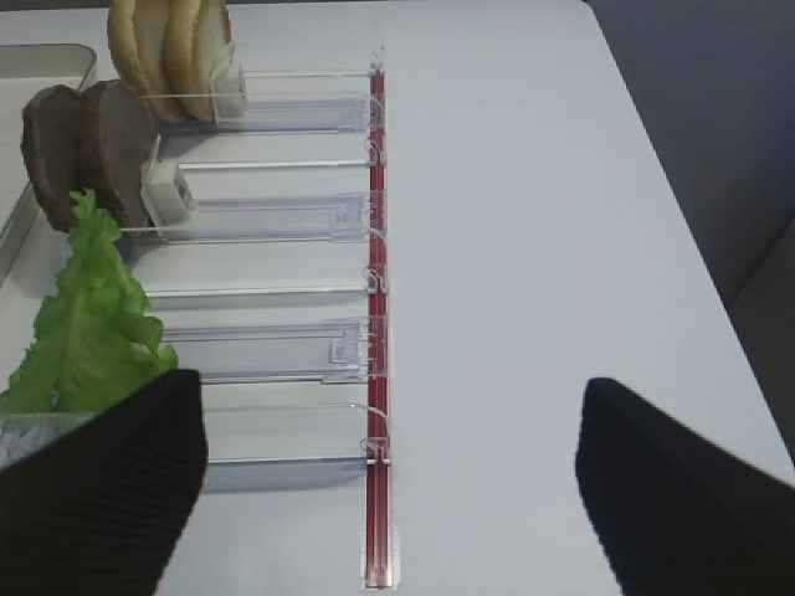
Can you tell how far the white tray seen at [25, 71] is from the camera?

0.500 metres.

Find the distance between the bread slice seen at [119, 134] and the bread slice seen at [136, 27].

0.098 metres.

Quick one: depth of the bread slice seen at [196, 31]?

0.399 metres.

